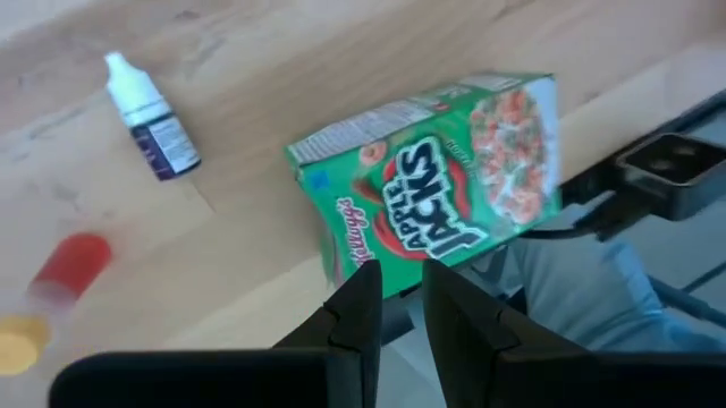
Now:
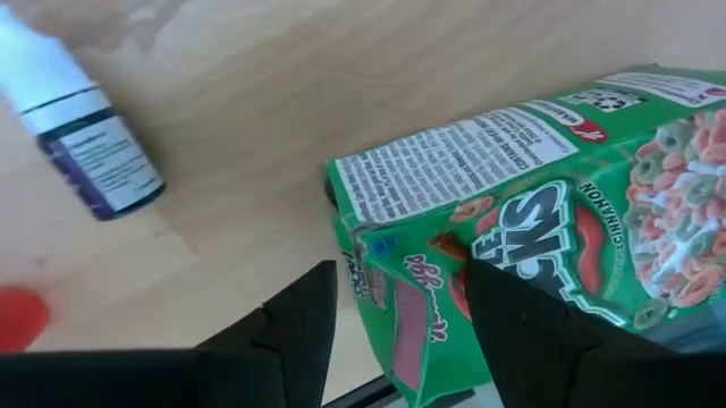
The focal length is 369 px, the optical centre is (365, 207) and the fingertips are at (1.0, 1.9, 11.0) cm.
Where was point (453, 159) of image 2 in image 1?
[360, 130]
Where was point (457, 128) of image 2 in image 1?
[363, 116]
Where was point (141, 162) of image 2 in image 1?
[188, 144]
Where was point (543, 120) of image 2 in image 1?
[418, 104]
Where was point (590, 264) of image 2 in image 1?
[461, 197]
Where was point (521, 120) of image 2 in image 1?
[405, 105]
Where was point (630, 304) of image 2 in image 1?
[488, 221]
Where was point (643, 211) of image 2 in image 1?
[483, 155]
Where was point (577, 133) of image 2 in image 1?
[435, 107]
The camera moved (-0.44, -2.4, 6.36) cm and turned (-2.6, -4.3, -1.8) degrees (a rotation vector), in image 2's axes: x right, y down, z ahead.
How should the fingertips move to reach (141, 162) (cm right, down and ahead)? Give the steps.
In image 1: (188, 144)
Lens distortion: small
Corrected for the turn = (188, 144) rotated by (2.6, 4.3, 1.8) degrees = (222, 124)
Parallax in x = 222 - 141 = 81 px
Pixels from centre = 222 - 365 = -143 px
Depth = (focal length * move right - pixels from centre * move ahead) / parallax = (369 * (-0.44) - (-143) * 6.36) / 81 = (-162.36 - (-909.48)) / 81 = 747.12 / 81 = 9.2 cm
Right of the camera = (x - centre x) * depth / focal length = (141 - 365) * 9.2 / 369 = -5.6 cm
Down from the camera = (y - centre y) * depth / focal length = (162 - 207) * 9.2 / 369 = -1.1 cm
From the fingertips = (right, down, depth) - fingertips = (-5.6, -1.1, 9.2) - (1.0, 1.9, 11.0) = (-6.6, -3.0, -1.8) cm
Between the fingers? no
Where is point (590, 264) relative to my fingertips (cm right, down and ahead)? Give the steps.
In image 1: (461, 197)
Lens distortion: small
Corrected for the turn = (461, 197) rotated by (2.6, 4.3, 1.8) degrees = (492, 183)
Parallax in x = 492 - 590 = -98 px
Pixels from centre = 492 - 365 = 127 px
Depth = (focal length * move right - pixels from centre * move ahead) / parallax = (369 * (-0.44) - 127 * 6.36) / (-98) = (-162.36 - 807.72) / (-98) = -970.08 / (-98) = 9.9 cm
Right of the camera = (x - centre x) * depth / focal length = (590 - 365) * 9.9 / 369 = 6.0 cm
Down from the camera = (y - centre y) * depth / focal length = (264 - 207) * 9.9 / 369 = 1.5 cm
From the fingertips = (right, down, depth) - fingertips = (6.0, 1.5, 9.9) - (1.0, 1.9, 11.0) = (5.0, -0.4, -1.1) cm
Between the fingers? no
